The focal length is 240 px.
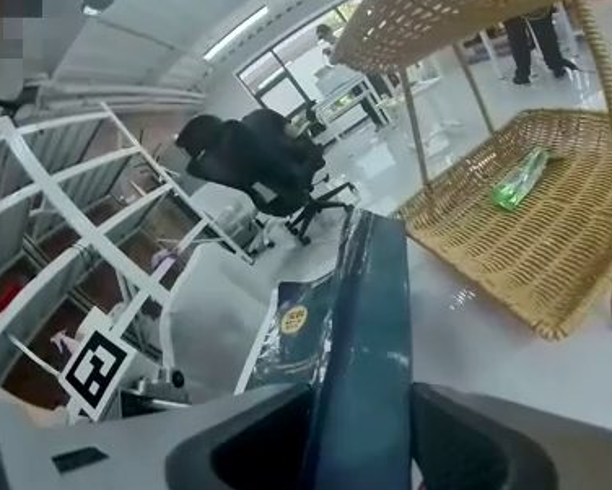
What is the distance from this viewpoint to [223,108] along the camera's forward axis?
519.2cm

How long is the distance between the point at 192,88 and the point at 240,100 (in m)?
1.071

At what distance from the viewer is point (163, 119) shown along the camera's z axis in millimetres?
4041

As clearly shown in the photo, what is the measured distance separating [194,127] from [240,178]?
38.9 cm

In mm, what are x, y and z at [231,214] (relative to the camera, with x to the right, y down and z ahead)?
(-689, -288, 2321)

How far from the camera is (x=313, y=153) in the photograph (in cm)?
170.2

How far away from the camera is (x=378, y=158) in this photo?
7.385ft

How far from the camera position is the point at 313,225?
2.044 meters

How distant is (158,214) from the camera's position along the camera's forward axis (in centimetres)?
269.8

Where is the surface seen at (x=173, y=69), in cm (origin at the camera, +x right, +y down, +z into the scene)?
(-230.2, -289.1, 358.5)

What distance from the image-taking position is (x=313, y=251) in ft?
5.564

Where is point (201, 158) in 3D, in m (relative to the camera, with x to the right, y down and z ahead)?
(-0.592, -0.478, 1.352)

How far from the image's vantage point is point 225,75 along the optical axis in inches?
193.97

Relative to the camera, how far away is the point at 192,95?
14.656 feet
